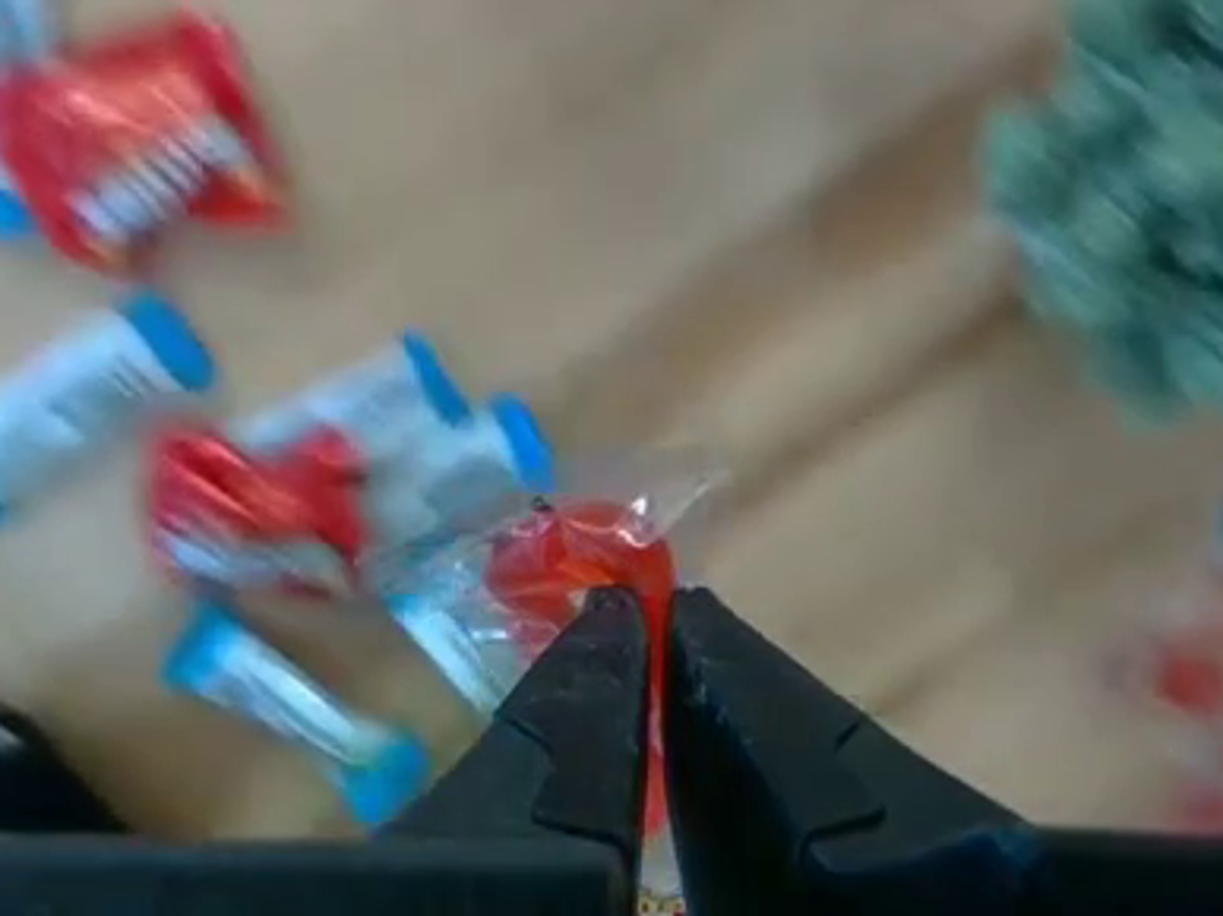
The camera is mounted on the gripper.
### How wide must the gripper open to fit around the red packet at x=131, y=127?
3.1 in

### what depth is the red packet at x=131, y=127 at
12.6 in

